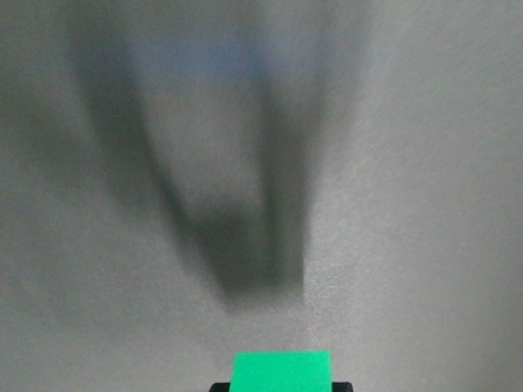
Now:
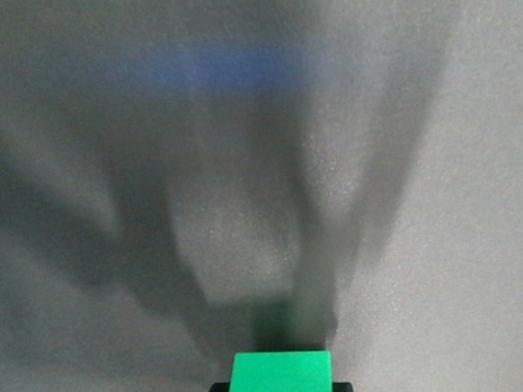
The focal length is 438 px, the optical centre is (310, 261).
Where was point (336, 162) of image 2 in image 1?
[179, 380]
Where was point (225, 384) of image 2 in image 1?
on the gripper
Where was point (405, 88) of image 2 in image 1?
[203, 349]
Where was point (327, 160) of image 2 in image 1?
[173, 379]
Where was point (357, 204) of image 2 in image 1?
out of view
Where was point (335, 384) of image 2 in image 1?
on the gripper
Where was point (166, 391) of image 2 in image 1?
out of view
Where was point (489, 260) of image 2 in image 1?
out of view
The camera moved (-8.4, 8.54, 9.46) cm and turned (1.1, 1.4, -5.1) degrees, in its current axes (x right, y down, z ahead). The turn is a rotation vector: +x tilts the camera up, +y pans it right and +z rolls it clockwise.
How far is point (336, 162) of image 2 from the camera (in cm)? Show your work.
Same point in image 1: (179, 380)
Lens distortion: small
Corrected for the turn = (179, 380) rotated by (-1.1, -1.4, 5.1) degrees = (156, 377)
Disparity in y = 377 − 162 = 215 px
Pixels from centre = 377 − 261 = 116 px
Depth = (focal length × move down − pixels from centre × move ahead) ÷ disparity = (438 × 8.54 − 116 × 9.46) ÷ 215 = (3740.52 − 1097.36) ÷ 215 = 2643.16 ÷ 215 = 12.3 cm
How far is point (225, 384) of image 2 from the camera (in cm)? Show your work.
Same point in image 1: it moves with the camera, so can't triangulate
Depth by eye ≈ 16.0 cm
